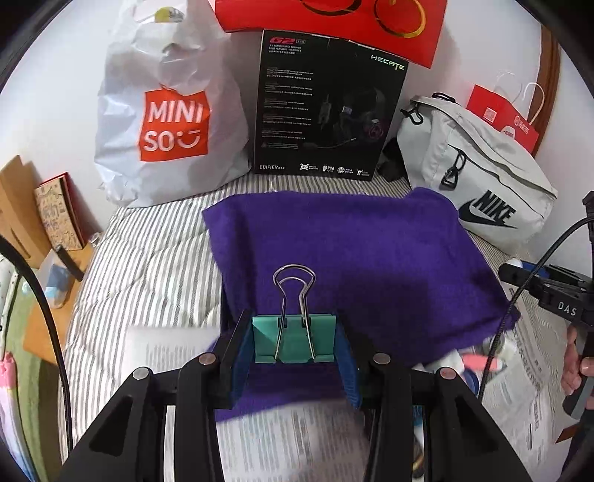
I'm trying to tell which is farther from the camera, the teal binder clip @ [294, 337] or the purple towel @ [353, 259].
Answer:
The purple towel
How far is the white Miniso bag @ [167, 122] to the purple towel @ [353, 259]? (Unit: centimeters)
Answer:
25.9 centimeters
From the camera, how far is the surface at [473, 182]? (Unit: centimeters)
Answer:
27.0 centimeters
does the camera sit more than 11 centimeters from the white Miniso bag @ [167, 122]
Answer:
Yep
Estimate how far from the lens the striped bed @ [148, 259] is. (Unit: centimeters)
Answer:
22.9 centimeters
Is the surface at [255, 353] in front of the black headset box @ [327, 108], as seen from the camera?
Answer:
Yep
